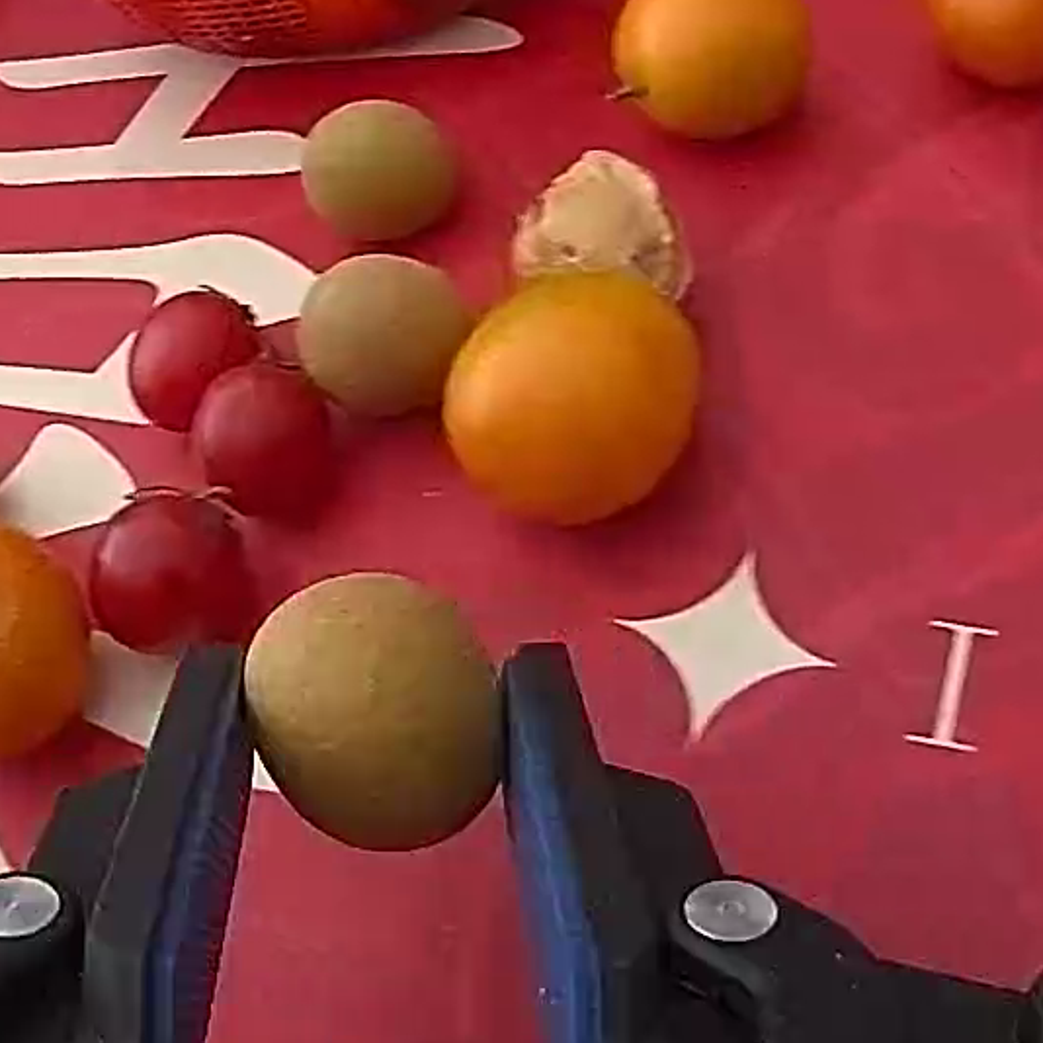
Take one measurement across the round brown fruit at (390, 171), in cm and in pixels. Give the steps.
Actual span ≈ 2.7 cm
Edge pixels: (303, 171), (458, 171)
Apparent span = 458 - 303 = 155 px
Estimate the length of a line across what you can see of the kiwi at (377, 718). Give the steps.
Actual span ≈ 2.7 cm
Edge pixels: (345, 577), (407, 847)
Apparent span = √((407 - 345)² + (847 - 577)²) = 277 px
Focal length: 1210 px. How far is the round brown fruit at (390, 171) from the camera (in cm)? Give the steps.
Distance = focal length × actual span / apparent span = 1210 × 2.7 / 155 = 21.1 cm
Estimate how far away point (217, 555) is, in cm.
16.9
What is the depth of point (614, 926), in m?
0.077
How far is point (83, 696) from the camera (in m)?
0.175
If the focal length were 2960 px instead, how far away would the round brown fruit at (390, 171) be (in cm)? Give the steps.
Distance = focal length × actual span / apparent span = 2960 × 2.7 / 155 = 51.6 cm
